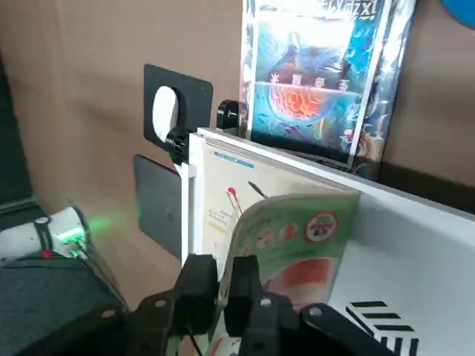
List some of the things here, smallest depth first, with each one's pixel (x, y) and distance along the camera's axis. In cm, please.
1. white file holder: [404, 276]; 22.4 cm
2. colorful plastic-wrapped box: [320, 78]; 32.7 cm
3. dark gray flat panel: [195, 95]; 50.3 cm
4. white computer mouse: [165, 108]; 53.5 cm
5. dark gray flat panel: [158, 188]; 64.6 cm

